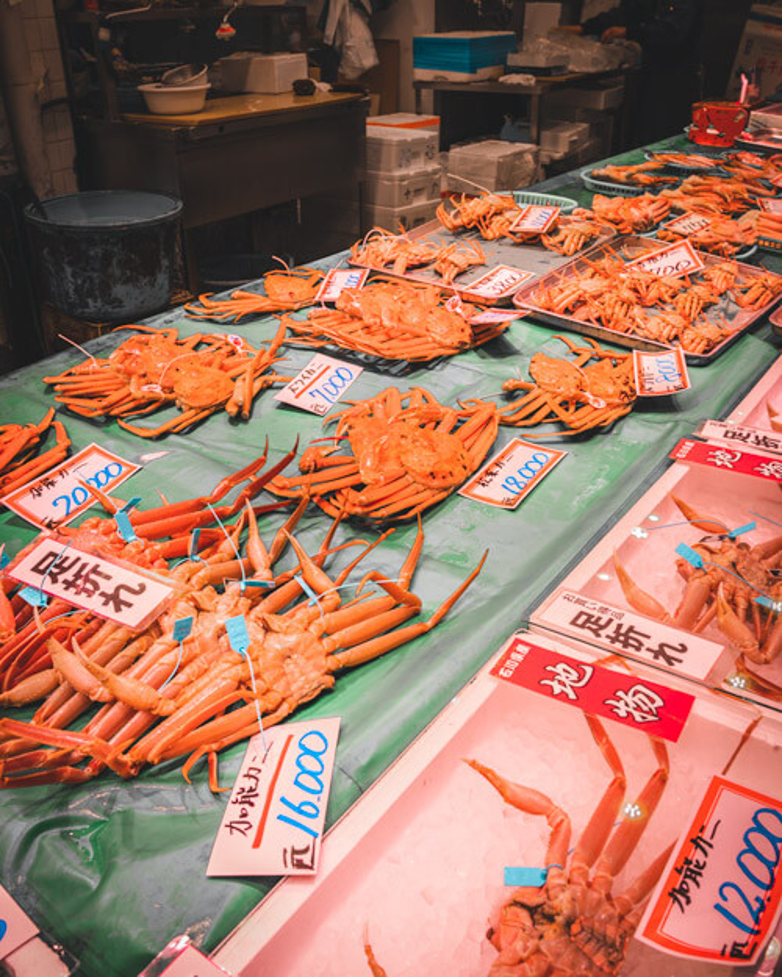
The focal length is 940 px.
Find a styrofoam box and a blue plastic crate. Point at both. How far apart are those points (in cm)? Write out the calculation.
Styrofoam box: at (491, 166), depth ≈ 448.5 cm
Blue plastic crate: at (462, 50), depth ≈ 490.8 cm
Offset across the image ≈ 75.7 cm
Depth offset = 490.8 − 448.5 = 42.3 cm
Distance = √(offset across the image² + depth offset²) = √(75.7² + 42.3²) = 86.7 cm
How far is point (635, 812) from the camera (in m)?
1.434
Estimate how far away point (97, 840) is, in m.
1.423
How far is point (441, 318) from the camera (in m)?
2.344
